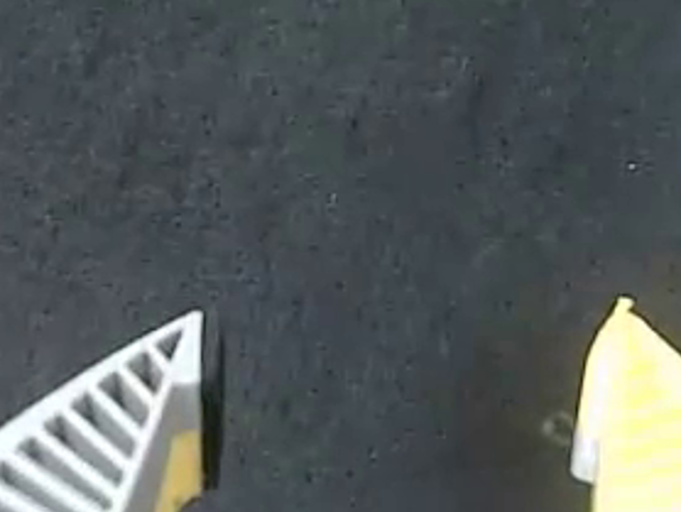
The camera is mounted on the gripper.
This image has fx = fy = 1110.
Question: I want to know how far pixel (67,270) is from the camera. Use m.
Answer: 0.181 m

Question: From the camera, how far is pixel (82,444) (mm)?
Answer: 105 mm

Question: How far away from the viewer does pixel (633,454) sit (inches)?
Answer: 4.2 in

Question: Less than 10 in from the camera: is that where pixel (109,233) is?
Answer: yes

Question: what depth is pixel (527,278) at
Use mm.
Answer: 173 mm

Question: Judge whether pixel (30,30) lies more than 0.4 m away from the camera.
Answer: no

